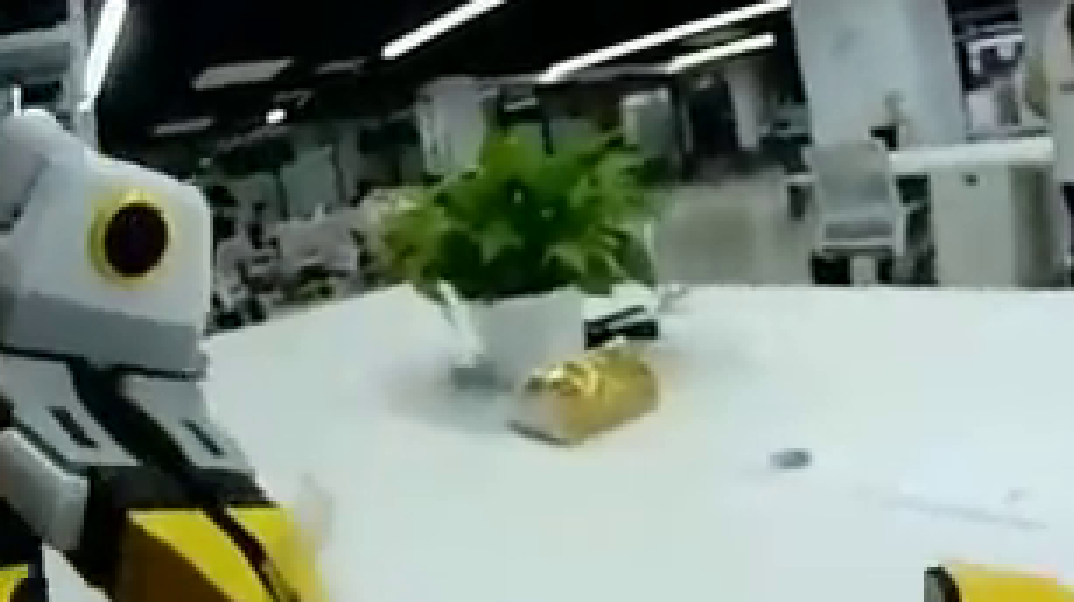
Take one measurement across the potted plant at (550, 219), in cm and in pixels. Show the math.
Real size ≈ 30.7 cm
Edge pixels: (466, 302), (624, 149)
Size in the image = √((624 - 466)² + (302 - 149)²) = 220 px
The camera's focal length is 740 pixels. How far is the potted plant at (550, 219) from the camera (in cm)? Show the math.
Depth = focal length · real size / size in the image = 740 · 30.7 / 220 = 103.3 cm
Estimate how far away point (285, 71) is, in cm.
569.5
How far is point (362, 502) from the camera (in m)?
0.73
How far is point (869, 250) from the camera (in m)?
3.23
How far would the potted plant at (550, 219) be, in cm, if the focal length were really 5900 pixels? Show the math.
Depth = focal length · real size / size in the image = 5900 · 30.7 / 220 = 823.3 cm
